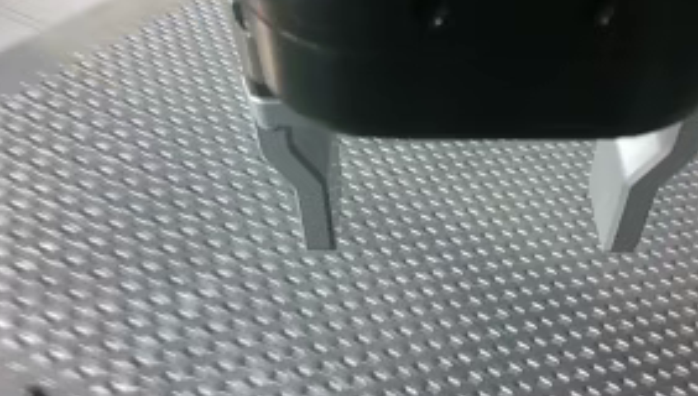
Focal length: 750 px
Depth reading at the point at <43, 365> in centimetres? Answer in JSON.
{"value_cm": 42.2}
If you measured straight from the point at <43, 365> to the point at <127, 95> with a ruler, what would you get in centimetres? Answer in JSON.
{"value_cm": 26.7}
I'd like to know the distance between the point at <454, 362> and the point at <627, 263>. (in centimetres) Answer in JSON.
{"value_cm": 18.1}
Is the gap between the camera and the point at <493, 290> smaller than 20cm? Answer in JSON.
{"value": false}
